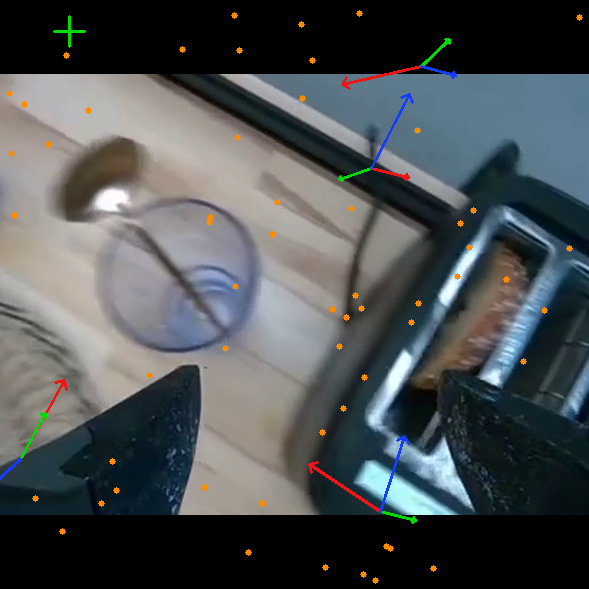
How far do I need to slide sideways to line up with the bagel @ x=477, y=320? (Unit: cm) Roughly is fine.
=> 9 to the right
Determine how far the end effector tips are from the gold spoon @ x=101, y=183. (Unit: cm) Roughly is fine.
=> 16
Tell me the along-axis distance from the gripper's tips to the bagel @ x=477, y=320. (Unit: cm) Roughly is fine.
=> 13
